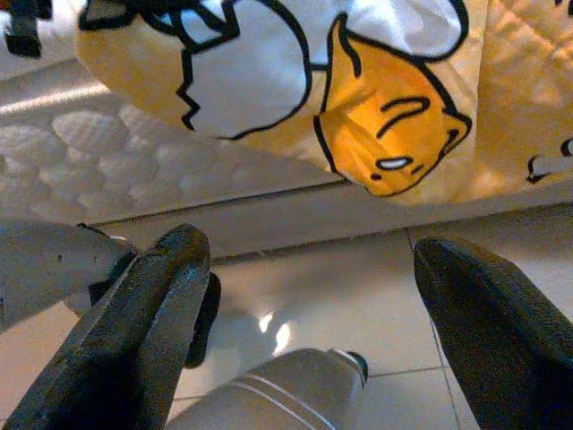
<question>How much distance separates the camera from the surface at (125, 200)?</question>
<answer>I'd estimate 45.9 cm.</answer>
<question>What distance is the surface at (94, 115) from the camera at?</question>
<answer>Depth: 32.3 cm.</answer>
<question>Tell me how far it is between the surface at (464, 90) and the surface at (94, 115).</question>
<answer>approx 30.9 cm</answer>
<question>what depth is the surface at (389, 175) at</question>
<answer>It's 33.3 cm away.</answer>
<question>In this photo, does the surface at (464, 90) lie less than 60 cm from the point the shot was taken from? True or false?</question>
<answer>true</answer>
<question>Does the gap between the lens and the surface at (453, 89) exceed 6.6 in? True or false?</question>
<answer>true</answer>
